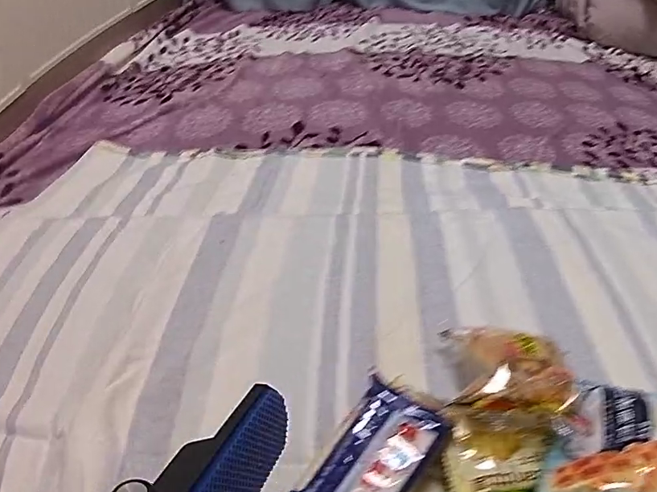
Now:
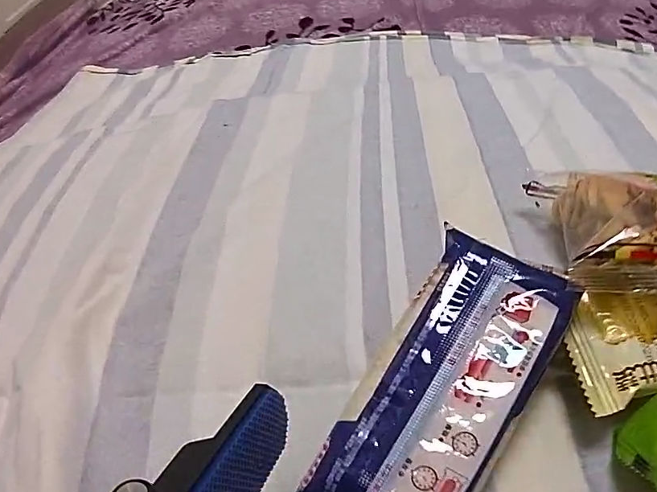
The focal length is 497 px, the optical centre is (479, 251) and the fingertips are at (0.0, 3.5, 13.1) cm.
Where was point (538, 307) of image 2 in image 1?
[422, 433]
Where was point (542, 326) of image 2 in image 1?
[423, 445]
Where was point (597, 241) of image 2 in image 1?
[471, 390]
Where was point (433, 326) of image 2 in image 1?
[353, 439]
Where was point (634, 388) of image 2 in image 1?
[484, 490]
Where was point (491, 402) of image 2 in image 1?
[385, 489]
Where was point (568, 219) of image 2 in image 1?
[464, 364]
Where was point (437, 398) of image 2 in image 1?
[351, 482]
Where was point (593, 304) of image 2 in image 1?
[465, 432]
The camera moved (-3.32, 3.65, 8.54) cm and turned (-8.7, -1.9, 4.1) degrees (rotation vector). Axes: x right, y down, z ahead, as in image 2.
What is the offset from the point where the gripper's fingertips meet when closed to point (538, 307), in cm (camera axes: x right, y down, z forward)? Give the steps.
In image 1: (422, 433)
Lens distortion: small
Corrected for the turn = (422, 433) rotated by (8.7, 1.9, -4.1) degrees = (451, 354)
Disparity in x = 451 − 538 = -87 px
Pixels from centre = 451 − 479 = -28 px
Depth = (focal length × move right − pixels from centre × move ahead) ÷ disparity = (497 × (-3.32) − (-28) × 8.54) ÷ (-87) = (-1650.04 − (-239.12)) ÷ (-87) = -1410.92 ÷ (-87) = 16.2 cm
Right of the camera = (x − centre x) × depth ÷ focal length = (538 − 479) × 16.2 ÷ 497 = 1.9 cm
Down from the camera = (y − centre y) × depth ÷ focal length = (307 − 251) × 16.2 ÷ 497 = 1.8 cm
Offset = (right, down, depth) − fingertips = (1.9, 1.8, 16.2) − (0.0, 3.5, 13.1) = (1.9, -1.7, 3.1) cm
If I closed now, would that point be between the fingertips? no
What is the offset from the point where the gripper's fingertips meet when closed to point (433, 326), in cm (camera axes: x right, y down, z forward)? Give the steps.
In image 1: (353, 439)
Lens distortion: too large to triangulate
Depth by eye ≈ 14.8 cm
Right of the camera = (x − centre x) × depth ÷ focal length = (433 − 479) × 14.8 ÷ 497 = -1.4 cm
Down from the camera = (y − centre y) × depth ÷ focal length = (326 − 251) × 14.8 ÷ 497 = 2.2 cm
Offset = (right, down, depth) − fingertips = (-1.4, 2.2, 14.8) − (0.0, 3.5, 13.1) = (-1.4, -1.3, 1.7) cm
If I closed now, would that point be between the fingertips? no
